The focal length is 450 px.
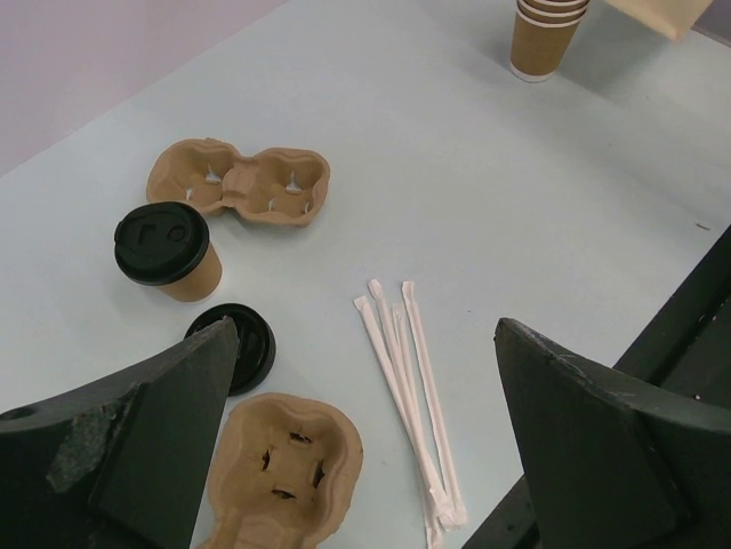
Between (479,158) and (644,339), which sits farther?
(479,158)

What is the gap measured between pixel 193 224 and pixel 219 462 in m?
0.215

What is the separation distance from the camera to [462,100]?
61.0 cm

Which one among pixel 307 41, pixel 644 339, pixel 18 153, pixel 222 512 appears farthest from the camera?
pixel 307 41

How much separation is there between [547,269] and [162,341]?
0.428 m

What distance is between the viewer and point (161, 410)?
97mm

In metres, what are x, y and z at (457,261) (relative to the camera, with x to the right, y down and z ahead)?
(0.099, -0.019, 0.505)

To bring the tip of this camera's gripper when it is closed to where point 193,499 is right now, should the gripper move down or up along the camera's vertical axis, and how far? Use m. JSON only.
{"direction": "down", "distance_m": 0.039}

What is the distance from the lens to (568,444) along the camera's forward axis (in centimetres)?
9.6

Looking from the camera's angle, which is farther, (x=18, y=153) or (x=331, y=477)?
(x=18, y=153)

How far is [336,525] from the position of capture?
32.0 centimetres

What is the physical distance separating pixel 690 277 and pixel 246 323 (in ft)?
1.587

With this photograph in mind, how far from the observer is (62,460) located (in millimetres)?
66

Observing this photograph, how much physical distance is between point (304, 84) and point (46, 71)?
31.8cm

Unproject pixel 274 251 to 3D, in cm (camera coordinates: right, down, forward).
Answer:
(-11.0, -3.1, 51.8)

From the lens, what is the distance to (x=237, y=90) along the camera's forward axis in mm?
632

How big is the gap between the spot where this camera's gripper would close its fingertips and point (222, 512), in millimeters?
253

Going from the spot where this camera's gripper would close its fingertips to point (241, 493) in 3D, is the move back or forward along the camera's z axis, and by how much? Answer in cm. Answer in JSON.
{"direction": "forward", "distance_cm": 19.7}

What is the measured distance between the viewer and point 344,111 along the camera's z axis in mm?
608

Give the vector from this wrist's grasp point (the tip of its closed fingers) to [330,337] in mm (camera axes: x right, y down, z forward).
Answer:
(-39, 45, 322)

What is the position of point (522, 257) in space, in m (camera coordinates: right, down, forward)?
(0.173, -0.023, 0.505)

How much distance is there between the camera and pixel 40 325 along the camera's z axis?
48.8 cm

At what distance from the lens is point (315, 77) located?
0.637 metres

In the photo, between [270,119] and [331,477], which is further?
[270,119]

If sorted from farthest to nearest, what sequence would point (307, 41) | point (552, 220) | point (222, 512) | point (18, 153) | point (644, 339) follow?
point (307, 41), point (18, 153), point (552, 220), point (644, 339), point (222, 512)

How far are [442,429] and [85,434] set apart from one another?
0.393 meters

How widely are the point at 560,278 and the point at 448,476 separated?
0.798 ft
